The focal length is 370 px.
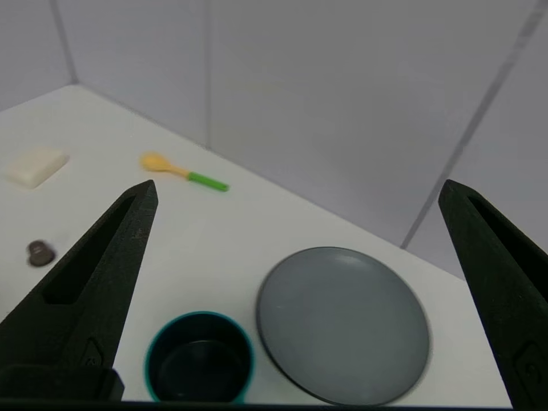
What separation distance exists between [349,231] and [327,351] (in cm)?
23.7

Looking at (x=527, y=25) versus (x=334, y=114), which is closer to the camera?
(x=527, y=25)

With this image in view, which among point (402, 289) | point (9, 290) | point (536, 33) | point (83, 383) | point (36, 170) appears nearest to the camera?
point (83, 383)

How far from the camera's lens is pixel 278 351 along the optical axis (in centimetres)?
45.0

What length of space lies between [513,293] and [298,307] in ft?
1.420

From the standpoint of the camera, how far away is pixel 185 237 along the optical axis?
0.575m

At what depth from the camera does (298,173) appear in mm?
659

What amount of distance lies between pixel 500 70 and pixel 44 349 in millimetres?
488

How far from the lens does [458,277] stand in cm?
60.0

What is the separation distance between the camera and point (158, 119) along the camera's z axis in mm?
789

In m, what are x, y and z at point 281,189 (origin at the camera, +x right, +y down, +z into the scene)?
(0.014, -0.029, 0.702)

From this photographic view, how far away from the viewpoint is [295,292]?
0.520m

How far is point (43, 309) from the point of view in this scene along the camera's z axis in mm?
74

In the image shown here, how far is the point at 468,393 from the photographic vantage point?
457mm

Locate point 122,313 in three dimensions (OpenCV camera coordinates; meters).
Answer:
(-0.039, 0.028, 0.095)

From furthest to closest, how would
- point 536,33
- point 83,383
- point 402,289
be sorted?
point 402,289
point 536,33
point 83,383

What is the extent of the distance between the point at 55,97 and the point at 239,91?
18.73 inches

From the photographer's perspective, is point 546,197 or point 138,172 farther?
point 138,172

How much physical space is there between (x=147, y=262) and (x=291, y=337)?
22.8 cm

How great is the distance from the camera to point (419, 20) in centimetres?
43.1

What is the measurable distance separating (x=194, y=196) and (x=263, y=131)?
0.166m

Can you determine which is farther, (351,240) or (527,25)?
(351,240)

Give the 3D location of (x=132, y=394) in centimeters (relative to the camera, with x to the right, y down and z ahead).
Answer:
(-15.3, 20.5, 39.4)
